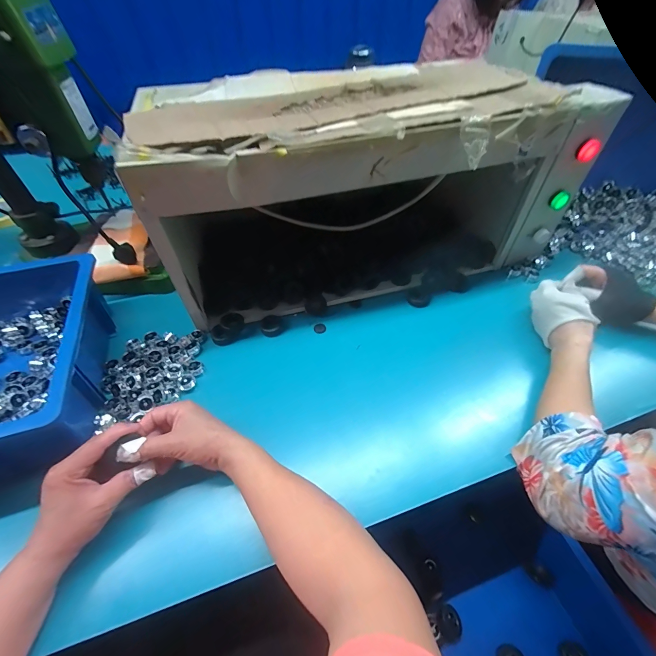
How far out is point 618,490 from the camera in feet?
0.975

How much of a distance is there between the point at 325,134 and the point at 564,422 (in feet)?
1.494

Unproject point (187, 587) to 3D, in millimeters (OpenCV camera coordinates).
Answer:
(-143, 266, 330)

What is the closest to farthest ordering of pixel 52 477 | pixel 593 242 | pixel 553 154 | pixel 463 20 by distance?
pixel 52 477
pixel 553 154
pixel 593 242
pixel 463 20

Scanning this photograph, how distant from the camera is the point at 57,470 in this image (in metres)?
0.327

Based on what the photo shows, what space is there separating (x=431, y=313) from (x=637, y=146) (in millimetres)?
591

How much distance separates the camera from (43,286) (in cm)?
56.1

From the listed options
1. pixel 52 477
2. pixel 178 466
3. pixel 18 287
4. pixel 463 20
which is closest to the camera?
pixel 52 477

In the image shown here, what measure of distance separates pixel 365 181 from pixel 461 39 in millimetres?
1764

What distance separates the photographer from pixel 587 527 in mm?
319

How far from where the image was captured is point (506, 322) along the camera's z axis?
57.8cm

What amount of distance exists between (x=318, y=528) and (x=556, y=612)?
517mm

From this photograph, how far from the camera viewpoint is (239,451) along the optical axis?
35.8 cm

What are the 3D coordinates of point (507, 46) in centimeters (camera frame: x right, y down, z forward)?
(60.1, -94.4, 108.2)

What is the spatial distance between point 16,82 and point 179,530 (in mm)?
751

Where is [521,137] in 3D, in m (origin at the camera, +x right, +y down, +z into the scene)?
(0.275, -0.271, 0.459)

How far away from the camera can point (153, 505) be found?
0.385m

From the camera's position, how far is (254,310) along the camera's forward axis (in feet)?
1.892

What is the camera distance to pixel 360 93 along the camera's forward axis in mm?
496

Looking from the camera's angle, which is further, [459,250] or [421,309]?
[459,250]

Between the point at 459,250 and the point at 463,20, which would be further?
the point at 463,20

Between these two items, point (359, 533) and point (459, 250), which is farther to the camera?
point (459, 250)

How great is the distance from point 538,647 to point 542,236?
2.264ft
